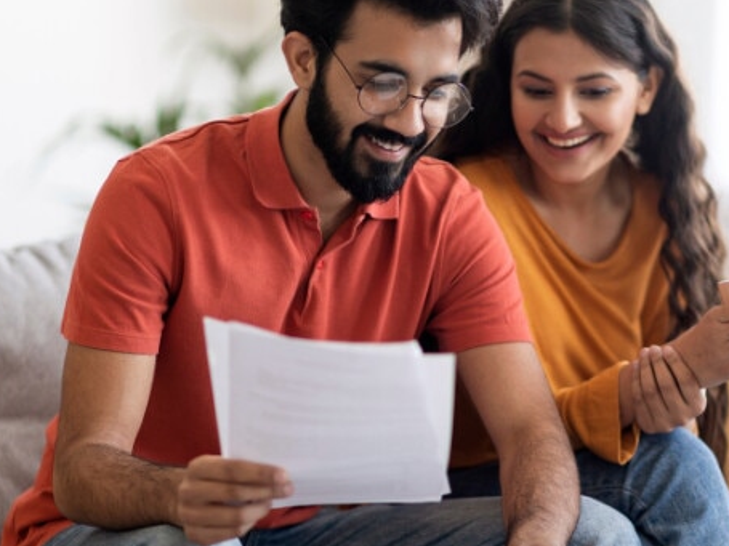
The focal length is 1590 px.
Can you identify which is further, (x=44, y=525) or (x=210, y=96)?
(x=210, y=96)

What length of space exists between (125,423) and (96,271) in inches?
6.4

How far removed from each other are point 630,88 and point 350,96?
0.57 metres

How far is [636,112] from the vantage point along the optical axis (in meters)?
2.25

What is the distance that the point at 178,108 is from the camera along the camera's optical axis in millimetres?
4153

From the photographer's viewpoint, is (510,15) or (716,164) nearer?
(510,15)

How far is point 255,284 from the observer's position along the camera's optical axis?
5.75 feet

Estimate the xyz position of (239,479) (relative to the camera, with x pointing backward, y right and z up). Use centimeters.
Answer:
(-130, -10, -17)

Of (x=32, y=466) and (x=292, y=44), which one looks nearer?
(x=292, y=44)

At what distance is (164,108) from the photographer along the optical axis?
14.1 feet

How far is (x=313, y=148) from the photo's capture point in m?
1.81

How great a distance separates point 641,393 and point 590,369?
0.31 m

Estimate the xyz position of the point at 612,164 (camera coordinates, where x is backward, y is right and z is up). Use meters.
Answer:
(-2.31, 0.36, 0.16)

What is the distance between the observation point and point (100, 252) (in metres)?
1.67

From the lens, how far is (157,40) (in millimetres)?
4703

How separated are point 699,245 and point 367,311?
592 millimetres

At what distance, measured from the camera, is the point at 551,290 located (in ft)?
7.08

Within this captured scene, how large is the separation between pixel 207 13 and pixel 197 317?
3157 millimetres

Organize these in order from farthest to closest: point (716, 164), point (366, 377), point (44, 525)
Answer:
1. point (716, 164)
2. point (44, 525)
3. point (366, 377)

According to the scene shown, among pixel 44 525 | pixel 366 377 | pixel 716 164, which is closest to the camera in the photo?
pixel 366 377

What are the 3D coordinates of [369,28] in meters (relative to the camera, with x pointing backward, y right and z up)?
(-1.71, 0.01, 0.26)

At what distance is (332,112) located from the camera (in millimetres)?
1749

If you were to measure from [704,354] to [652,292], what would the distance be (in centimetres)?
44
